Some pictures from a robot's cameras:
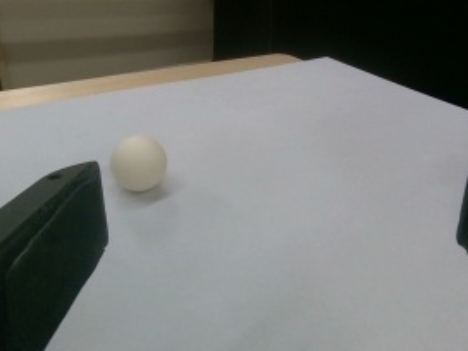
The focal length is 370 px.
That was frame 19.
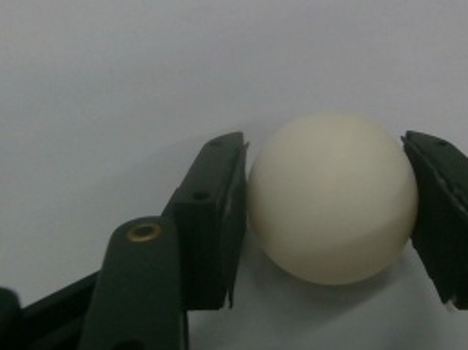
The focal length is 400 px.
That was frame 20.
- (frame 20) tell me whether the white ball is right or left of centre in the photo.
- Right
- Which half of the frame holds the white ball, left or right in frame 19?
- Left
